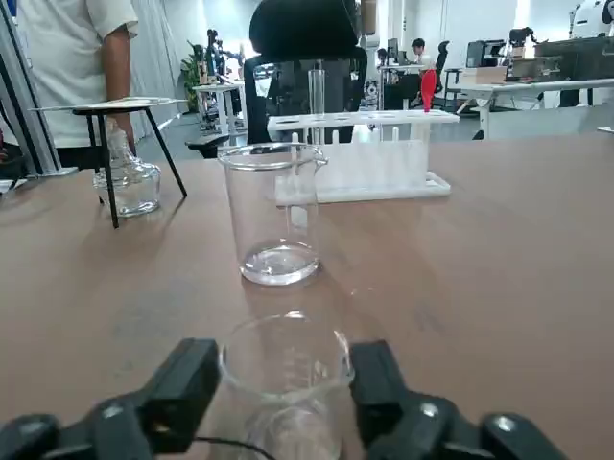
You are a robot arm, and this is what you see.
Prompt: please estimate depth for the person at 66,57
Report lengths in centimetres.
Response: 97.7 cm

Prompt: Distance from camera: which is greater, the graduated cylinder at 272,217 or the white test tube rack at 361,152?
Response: The white test tube rack

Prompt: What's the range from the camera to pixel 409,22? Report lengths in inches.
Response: 205.8 in

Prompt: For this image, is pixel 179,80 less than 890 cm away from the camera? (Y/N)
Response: Y

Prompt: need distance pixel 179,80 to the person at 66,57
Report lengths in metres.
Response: 4.501 m

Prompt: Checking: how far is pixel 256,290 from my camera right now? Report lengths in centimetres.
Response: 28.8 cm

